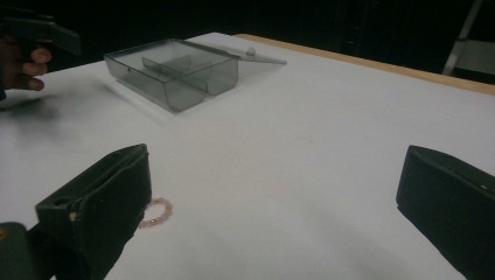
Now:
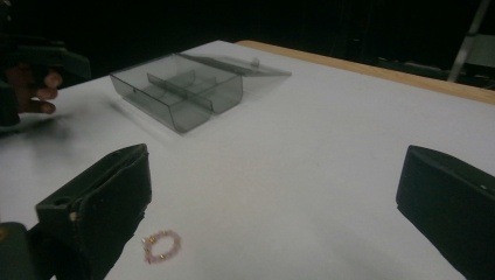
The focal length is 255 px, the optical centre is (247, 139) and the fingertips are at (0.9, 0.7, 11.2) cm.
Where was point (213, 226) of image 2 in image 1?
[205, 195]
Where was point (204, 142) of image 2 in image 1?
[199, 122]
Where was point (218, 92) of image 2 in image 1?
[214, 76]
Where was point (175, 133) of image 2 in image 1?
[169, 112]
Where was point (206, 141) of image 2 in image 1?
[200, 121]
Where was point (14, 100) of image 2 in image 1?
[1, 74]
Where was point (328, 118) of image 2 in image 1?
[323, 102]
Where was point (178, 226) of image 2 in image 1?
[170, 194]
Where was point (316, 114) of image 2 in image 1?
[311, 98]
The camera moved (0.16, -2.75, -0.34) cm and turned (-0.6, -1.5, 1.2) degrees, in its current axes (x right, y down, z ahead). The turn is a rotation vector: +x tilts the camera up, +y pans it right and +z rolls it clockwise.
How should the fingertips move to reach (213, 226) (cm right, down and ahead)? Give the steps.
Match in image 1: (205, 195)
Lens distortion: small
Corrected for the turn = (205, 195) rotated by (0.6, 1.5, -1.2) degrees = (213, 193)
Parallax in y = 193 - 226 = -33 px
Pixels from centre = 193 - 139 = 54 px
Depth = (focal length × move down - pixels from centre × move ahead) / parallax = (255 × (-2.75) - 54 × (-0.34)) / (-33) = (-701.25 - (-18.36)) / (-33) = -682.89 / (-33) = 20.7 cm
Right of the camera = (x - centre x) × depth / focal length = (213 - 247) × 20.7 / 255 = -2.8 cm
Down from the camera = (y - centre y) × depth / focal length = (226 - 139) × 20.7 / 255 = 7.1 cm
From the fingertips = (right, down, depth) - fingertips = (-2.8, 7.1, 20.7) - (0.9, 0.7, 11.2) = (-3.7, 6.4, 9.5) cm
Would the fingertips close on that exact spot? no
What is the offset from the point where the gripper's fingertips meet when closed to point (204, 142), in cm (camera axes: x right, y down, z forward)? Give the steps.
Match in image 1: (199, 122)
Lens distortion: small
Corrected for the turn = (199, 122) rotated by (0.6, 1.5, -1.2) degrees = (205, 120)
Parallax in y = 120 - 142 = -22 px
Pixels from centre = 120 - 139 = -19 px
Depth = (focal length × move down - pixels from centre × move ahead) / parallax = (255 × (-2.75) - (-19) × (-0.34)) / (-22) = (-701.25 - 6.46) / (-22) = -707.71 / (-22) = 32.2 cm
Right of the camera = (x - centre x) × depth / focal length = (204 - 247) × 32.2 / 255 = -5.4 cm
Down from the camera = (y - centre y) × depth / focal length = (142 - 139) × 32.2 / 255 = 0.4 cm
From the fingertips = (right, down, depth) - fingertips = (-5.4, 0.4, 32.2) - (0.9, 0.7, 11.2) = (-6.3, -0.3, 21.0) cm
Would the fingertips close on that exact spot? no
